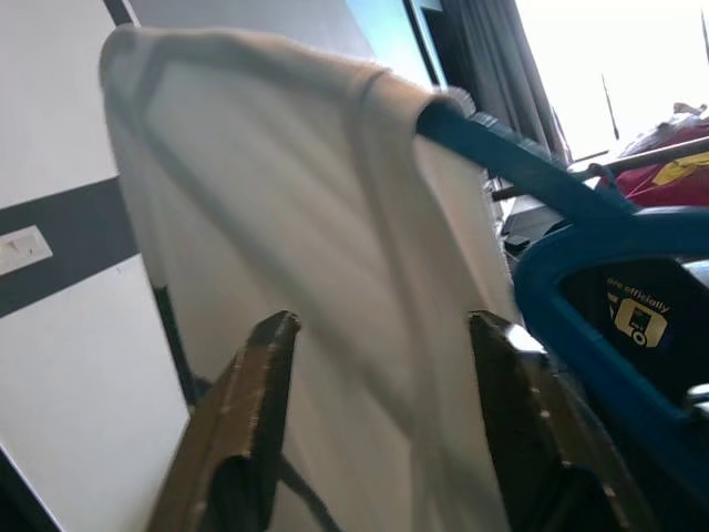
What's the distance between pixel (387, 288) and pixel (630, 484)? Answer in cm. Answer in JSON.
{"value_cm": 7.8}
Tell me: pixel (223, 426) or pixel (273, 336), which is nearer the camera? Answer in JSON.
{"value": "pixel (223, 426)"}
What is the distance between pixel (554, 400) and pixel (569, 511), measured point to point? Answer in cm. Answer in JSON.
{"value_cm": 1.6}
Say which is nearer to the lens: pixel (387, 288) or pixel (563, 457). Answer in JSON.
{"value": "pixel (563, 457)"}
